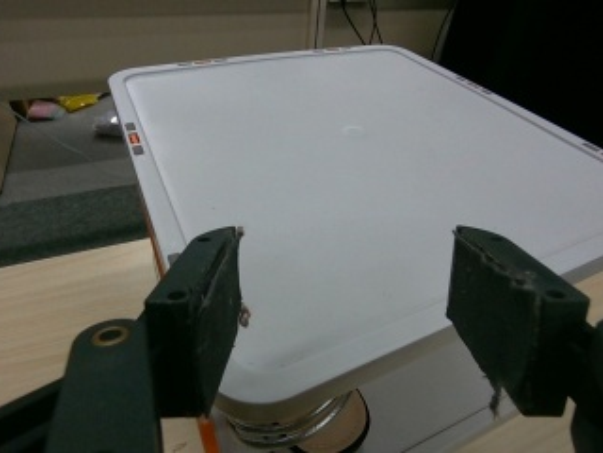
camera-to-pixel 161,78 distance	0.3 metres
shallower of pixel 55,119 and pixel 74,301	pixel 74,301
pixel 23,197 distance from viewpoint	1.5 metres
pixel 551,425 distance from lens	0.3 metres
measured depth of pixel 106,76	1.4 metres
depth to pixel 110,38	1.3 metres
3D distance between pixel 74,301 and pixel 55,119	1.9 metres
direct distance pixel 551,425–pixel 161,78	0.4 metres
